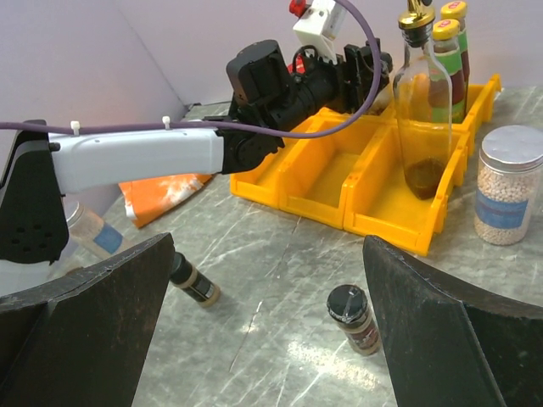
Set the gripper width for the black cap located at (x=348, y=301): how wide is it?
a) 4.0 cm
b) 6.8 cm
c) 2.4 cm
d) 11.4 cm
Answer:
a)
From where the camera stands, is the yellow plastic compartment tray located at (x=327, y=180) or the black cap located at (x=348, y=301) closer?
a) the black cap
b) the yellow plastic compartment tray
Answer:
a)
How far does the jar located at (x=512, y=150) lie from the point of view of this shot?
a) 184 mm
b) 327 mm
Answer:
b)
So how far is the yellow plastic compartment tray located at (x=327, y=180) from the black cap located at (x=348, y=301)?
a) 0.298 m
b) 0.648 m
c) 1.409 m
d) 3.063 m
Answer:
a)
